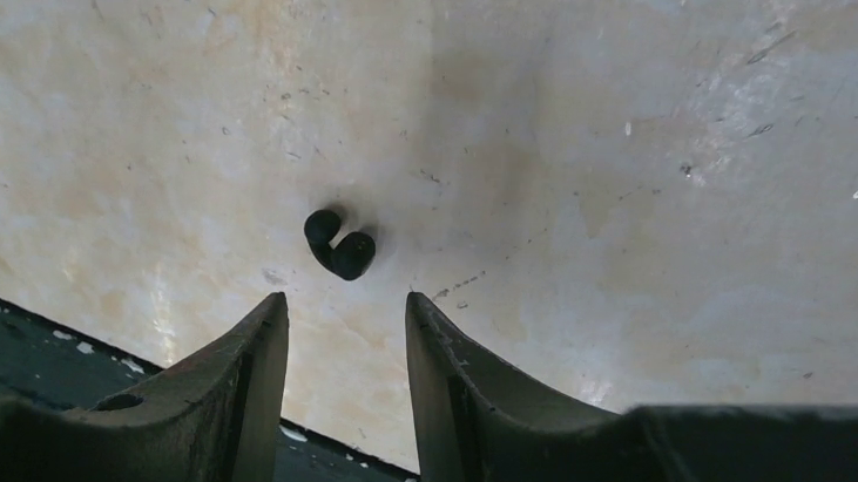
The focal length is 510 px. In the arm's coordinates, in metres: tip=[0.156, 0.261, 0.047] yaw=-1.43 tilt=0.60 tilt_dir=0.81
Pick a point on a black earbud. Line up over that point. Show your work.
Black earbud: at (348, 259)
Where the gripper would land: (386, 253)
Error right in the picture ≈ -0.009 m
Error up in the picture ≈ 0.001 m
Picture right, in the arm's axes = (cos(yaw), sin(yaw)) = (cos(-1.43), sin(-1.43)) = (0.140, -0.990)
Picture up, in the arm's axes = (-sin(yaw), cos(yaw)) = (0.990, 0.140)
Move = error right · picture right + error up · picture up = -0.009 · (0.140, -0.990) + 0.001 · (0.990, 0.140) = (0.000, 0.009) m
Goal = tip + move = (0.156, 0.261) + (0.000, 0.009) = (0.156, 0.270) m
Distance to move = √(0.000² + 0.009²) = 0.009 m
Already lined up (within 0.02 m)? 0.009 < 0.02, so yes
